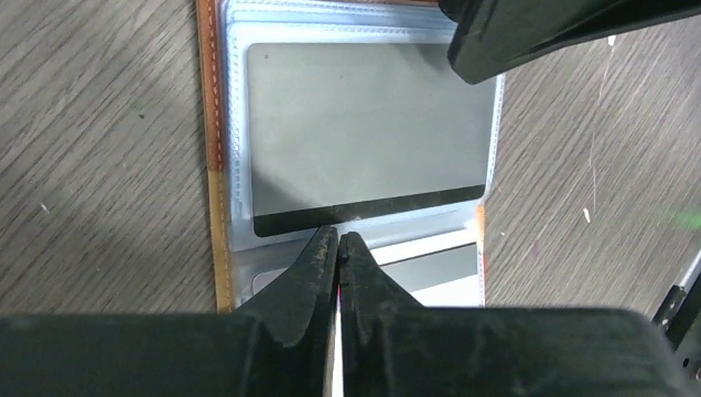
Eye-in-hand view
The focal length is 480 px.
depth reading for the spot at [410, 56] ... 14.7 cm
farther target (the spot at [645, 288], the spot at [270, 211]) ... the spot at [645, 288]
range the spot at [103, 331] to the spot at [410, 56] ... 13.1 cm
the spot at [497, 285]/the spot at [103, 331] closer to camera ... the spot at [103, 331]
measured depth of the spot at [617, 342] ... 3.4 cm
camera depth of the spot at [433, 81] ... 15.4 cm
3D distance between the spot at [270, 211] and the spot at [497, 285] ... 11.3 cm
